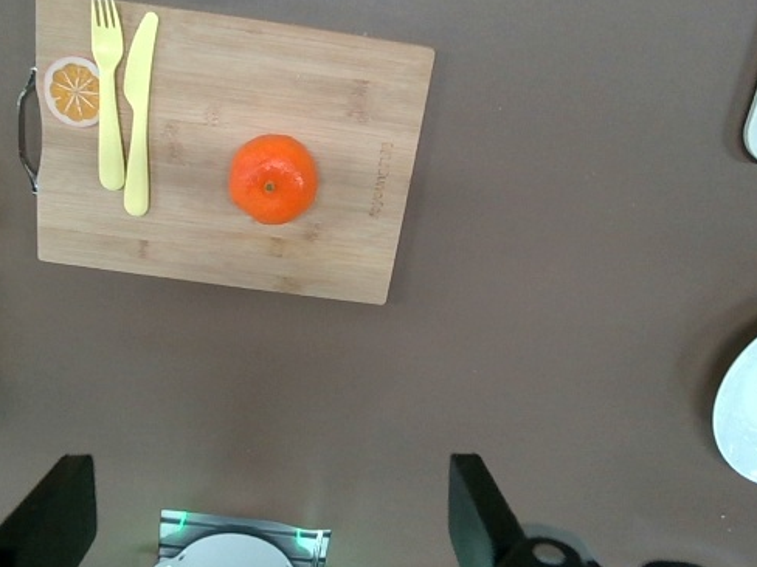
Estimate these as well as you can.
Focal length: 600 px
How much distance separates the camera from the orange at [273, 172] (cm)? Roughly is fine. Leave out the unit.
48
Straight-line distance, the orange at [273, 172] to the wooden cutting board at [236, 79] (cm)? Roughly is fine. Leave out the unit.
9
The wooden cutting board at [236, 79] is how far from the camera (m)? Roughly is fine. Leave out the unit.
0.51
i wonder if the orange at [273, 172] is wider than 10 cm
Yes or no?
No
